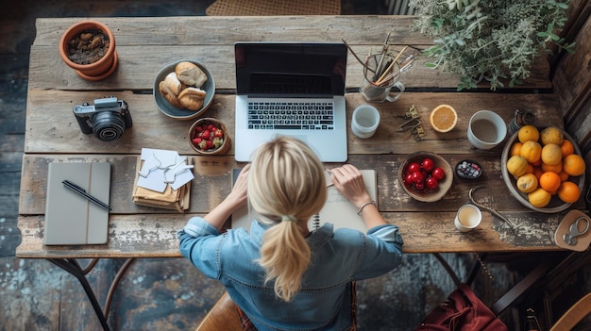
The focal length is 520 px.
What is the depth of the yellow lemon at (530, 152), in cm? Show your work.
Edges: (530, 140), (530, 163)
True size ≈ 7.5 cm
Size in pixels = 163 − 140 = 23 px
Depth = focal length × true size ÷ size in pixels = 520 × 7.5 ÷ 23 = 169.6 cm
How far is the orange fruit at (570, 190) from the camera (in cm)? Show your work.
Edges: (557, 192), (580, 192)
True size ≈ 7.5 cm
Size in pixels = 580 − 557 = 23 px
Depth = focal length × true size ÷ size in pixels = 520 × 7.5 ÷ 23 = 169.6 cm
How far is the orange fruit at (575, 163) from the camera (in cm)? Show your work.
Edges: (563, 164), (585, 164)
True size ≈ 7.3 cm
Size in pixels = 585 − 563 = 22 px
Depth = focal length × true size ÷ size in pixels = 520 × 7.3 ÷ 22 = 172.5 cm
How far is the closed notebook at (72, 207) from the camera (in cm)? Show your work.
Edges: (77, 162), (77, 245)
True size ≈ 26.9 cm
Size in pixels = 245 − 162 = 83 px
Depth = focal length × true size ÷ size in pixels = 520 × 26.9 ÷ 83 = 168.5 cm
